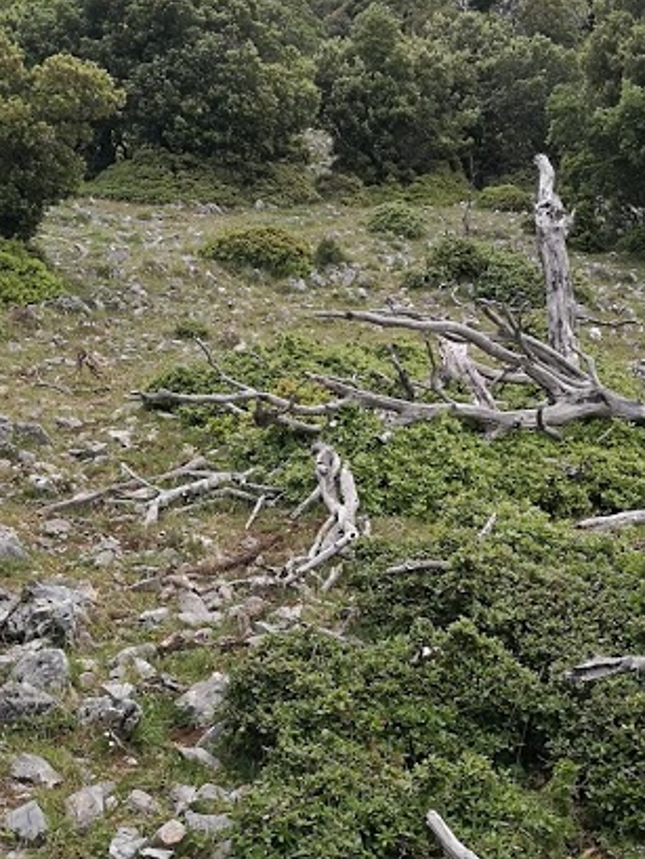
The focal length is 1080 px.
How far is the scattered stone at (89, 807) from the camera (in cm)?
493.0
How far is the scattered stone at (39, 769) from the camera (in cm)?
516.4
